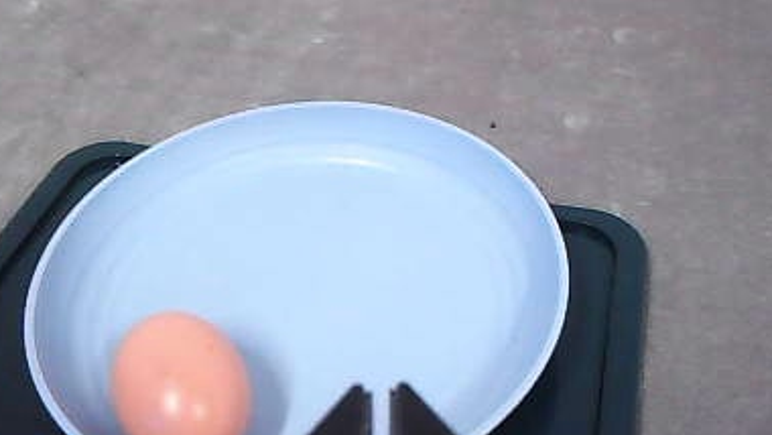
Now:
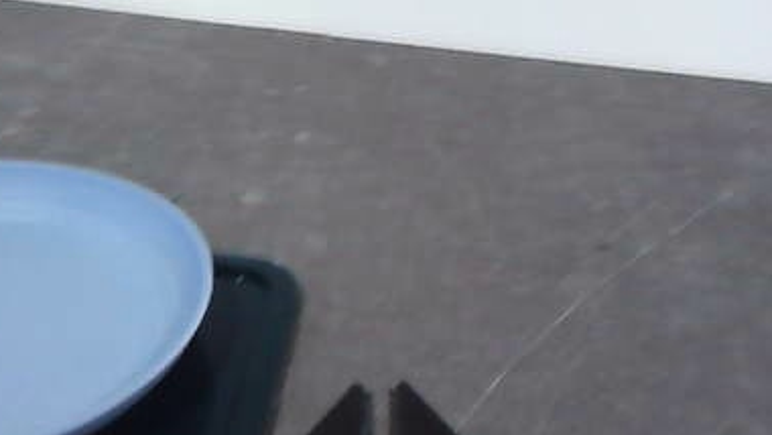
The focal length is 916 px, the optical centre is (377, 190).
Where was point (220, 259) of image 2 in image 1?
[558, 215]
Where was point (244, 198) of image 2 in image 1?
[568, 121]
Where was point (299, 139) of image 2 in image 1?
[618, 37]
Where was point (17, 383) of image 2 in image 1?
[374, 363]
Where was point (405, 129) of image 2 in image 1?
[740, 17]
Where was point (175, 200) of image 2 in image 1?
[493, 125]
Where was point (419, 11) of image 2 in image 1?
out of view
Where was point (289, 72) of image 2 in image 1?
out of view
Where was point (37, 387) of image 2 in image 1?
[395, 369]
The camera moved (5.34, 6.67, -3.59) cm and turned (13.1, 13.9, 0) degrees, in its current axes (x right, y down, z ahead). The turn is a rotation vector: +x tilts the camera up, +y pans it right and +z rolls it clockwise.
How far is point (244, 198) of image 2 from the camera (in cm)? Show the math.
In image 1: (568, 121)
Lens distortion: small
With the camera's turn undone = (568, 121) rotated by (-13.1, -13.9, 0) degrees = (343, 332)
Shift in y = 332 - 198 = 134 px
Pixels from centre = 332 - 190 = 142 px
Depth = (focal length * move down - pixels from centre * move ahead) / shift = (916 * 6.67 - 142 * (-3.59)) / 134 = (6109.72 - (-509.78)) / 134 = 6619.5 / 134 = 49.4 cm
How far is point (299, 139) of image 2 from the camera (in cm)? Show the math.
In image 1: (618, 37)
Lens distortion: small
With the camera's turn undone = (618, 37) rotated by (-13.1, -13.9, 0) degrees = (388, 250)
Shift in y = 250 - 139 = 111 px
Pixels from centre = 250 - 190 = 60 px
Depth = (focal length * move down - pixels from centre * move ahead) / shift = (916 * 6.67 - 60 * (-3.59)) / 111 = (6109.72 - (-215.4)) / 111 = 6325.12 / 111 = 57.0 cm
